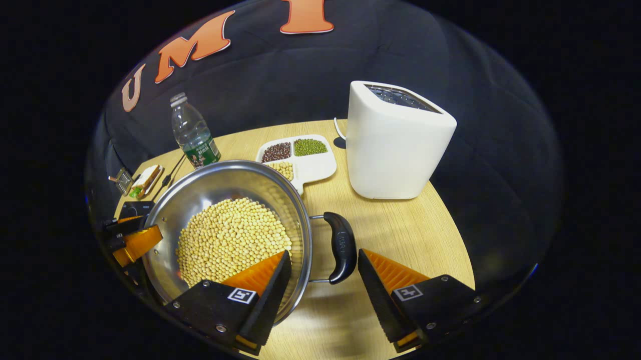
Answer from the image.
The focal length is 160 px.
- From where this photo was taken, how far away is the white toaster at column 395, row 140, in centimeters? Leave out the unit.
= 15.1
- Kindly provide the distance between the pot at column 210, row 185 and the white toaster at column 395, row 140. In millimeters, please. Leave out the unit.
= 272
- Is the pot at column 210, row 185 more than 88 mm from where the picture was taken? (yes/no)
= yes
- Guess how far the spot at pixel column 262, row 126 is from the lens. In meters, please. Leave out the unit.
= 0.524
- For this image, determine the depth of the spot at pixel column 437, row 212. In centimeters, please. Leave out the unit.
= 20.6
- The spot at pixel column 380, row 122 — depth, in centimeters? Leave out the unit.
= 14.2
